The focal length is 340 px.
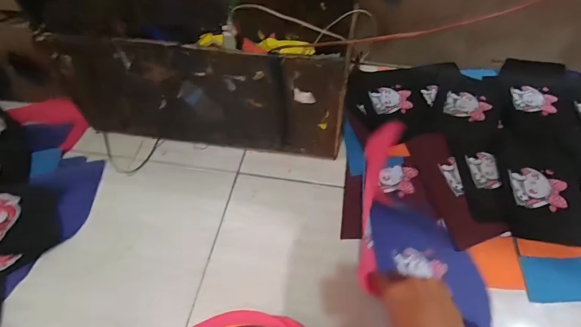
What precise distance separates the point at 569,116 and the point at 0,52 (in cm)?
121.6

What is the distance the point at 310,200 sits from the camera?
25.20 inches

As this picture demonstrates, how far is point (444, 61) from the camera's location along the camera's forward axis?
80.5 cm

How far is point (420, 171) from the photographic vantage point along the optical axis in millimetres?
657

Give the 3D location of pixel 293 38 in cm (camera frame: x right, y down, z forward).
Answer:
(0.7, -30.3, 81.0)

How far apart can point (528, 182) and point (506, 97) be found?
0.237 meters

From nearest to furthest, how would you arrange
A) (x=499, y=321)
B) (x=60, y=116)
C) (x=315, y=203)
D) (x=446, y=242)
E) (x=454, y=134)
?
(x=499, y=321)
(x=446, y=242)
(x=315, y=203)
(x=454, y=134)
(x=60, y=116)

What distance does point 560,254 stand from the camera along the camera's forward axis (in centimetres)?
55.1

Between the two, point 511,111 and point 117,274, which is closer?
point 117,274

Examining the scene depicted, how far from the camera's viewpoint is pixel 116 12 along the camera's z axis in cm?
73.1

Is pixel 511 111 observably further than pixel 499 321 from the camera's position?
Yes

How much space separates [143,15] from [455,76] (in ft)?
2.408

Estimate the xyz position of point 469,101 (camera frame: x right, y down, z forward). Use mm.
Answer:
(407, -141, 763)

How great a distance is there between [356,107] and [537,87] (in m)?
0.422

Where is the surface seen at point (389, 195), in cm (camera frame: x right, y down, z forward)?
(18.6, 6.0, 63.2)

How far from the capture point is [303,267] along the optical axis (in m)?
0.572

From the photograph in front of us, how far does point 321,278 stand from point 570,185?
0.490m

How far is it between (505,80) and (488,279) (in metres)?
0.492

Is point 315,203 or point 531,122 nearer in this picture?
point 315,203

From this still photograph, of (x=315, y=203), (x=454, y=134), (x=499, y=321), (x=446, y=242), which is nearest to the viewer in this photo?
(x=499, y=321)

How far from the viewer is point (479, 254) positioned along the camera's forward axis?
548 millimetres

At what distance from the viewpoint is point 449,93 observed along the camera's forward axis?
0.780 m

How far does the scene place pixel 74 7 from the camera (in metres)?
0.679
